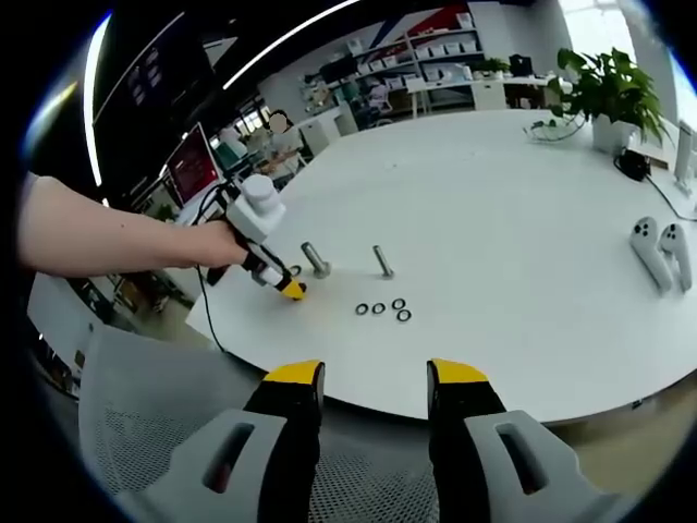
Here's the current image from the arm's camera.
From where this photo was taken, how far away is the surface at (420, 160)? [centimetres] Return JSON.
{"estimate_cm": 60.0}
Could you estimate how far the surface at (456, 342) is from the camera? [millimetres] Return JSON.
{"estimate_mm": 238}
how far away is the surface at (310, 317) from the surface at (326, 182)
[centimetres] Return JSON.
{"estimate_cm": 51.8}
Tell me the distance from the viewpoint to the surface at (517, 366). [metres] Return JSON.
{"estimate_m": 0.188}
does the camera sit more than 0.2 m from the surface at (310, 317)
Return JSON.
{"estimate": true}
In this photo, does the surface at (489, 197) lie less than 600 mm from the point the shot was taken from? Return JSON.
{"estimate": true}
